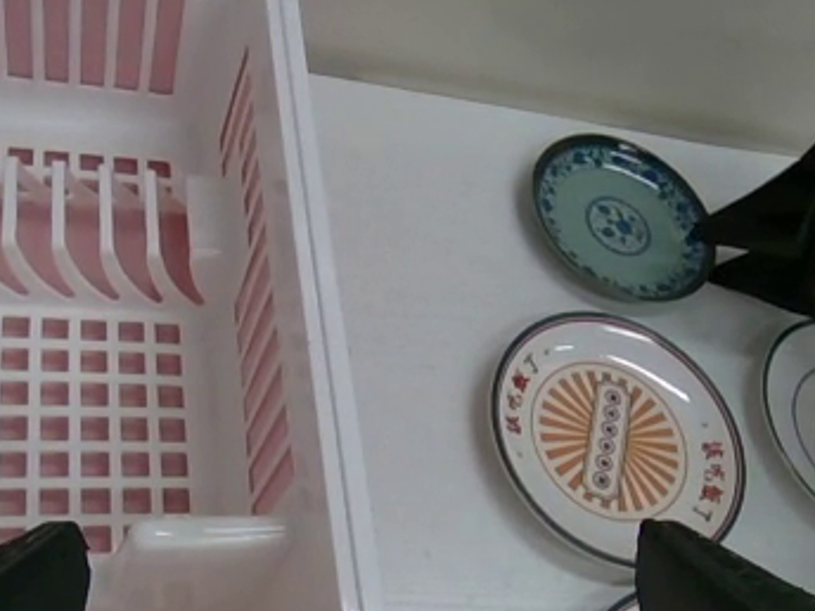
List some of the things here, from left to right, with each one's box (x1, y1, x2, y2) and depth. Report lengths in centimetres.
1. white plate: [493, 313, 744, 566], 59.9 cm
2. blue patterned plate: [533, 135, 715, 301], 68.9 cm

